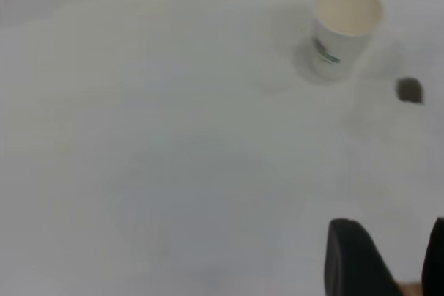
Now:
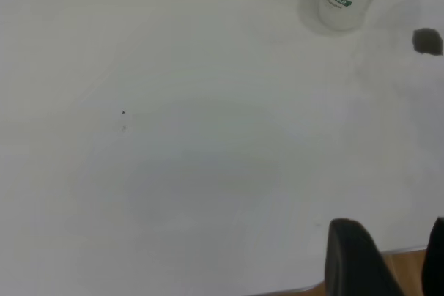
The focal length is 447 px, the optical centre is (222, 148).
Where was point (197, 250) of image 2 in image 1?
[207, 286]
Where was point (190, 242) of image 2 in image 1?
[201, 278]
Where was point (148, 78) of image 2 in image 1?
[160, 126]
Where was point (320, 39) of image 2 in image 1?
[313, 88]
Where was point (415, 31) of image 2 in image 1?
[398, 80]
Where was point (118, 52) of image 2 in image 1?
[132, 102]
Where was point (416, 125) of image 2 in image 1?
[399, 168]
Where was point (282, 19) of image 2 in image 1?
[279, 69]
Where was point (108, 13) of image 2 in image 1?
[123, 65]
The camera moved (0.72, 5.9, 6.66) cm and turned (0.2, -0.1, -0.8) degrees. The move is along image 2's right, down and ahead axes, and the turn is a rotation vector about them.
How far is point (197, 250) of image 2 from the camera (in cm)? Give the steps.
Match in image 1: (207, 286)
Lens distortion: small
With the camera's turn undone = (207, 286) rotated by (-0.2, 0.1, 0.8) degrees = (206, 287)
Disparity in y = 287 − 250 = 37 px
Pixels from centre = 287 − 148 = 139 px
Depth = (focal length × move down − pixels from centre × move ahead) ÷ disparity = (447 × 5.9 − 139 × 6.66) ÷ 37 = (2637.3 − 925.74) ÷ 37 = 1711.56 ÷ 37 = 46.3 cm
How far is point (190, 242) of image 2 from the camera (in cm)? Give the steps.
Match in image 1: (201, 278)
Lens distortion: small
With the camera's turn undone = (201, 278) rotated by (-0.2, 0.1, 0.8) degrees = (200, 279)
Disparity in y = 279 − 242 = 37 px
Pixels from centre = 279 − 148 = 131 px
Depth = (focal length × move down − pixels from centre × move ahead) ÷ disparity = (447 × 5.9 − 131 × 6.66) ÷ 37 = (2637.3 − 872.46) ÷ 37 = 1764.84 ÷ 37 = 47.7 cm
